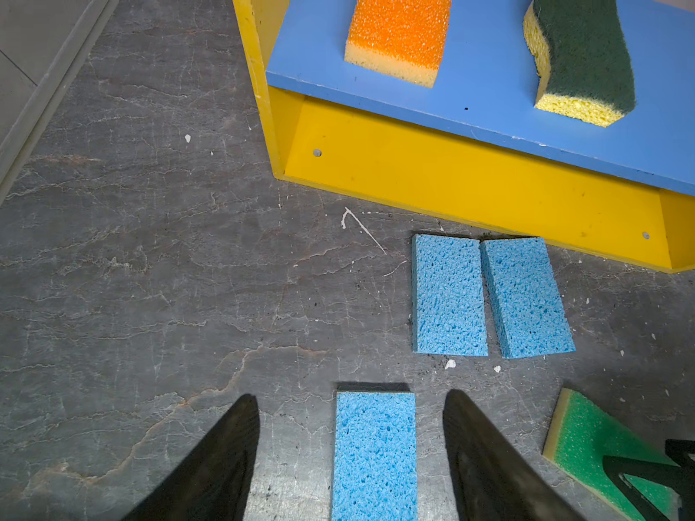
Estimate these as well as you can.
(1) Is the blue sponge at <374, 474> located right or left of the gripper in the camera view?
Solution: right
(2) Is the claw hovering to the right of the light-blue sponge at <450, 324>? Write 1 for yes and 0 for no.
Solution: 0
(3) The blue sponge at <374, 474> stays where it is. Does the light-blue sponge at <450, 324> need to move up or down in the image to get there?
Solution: down
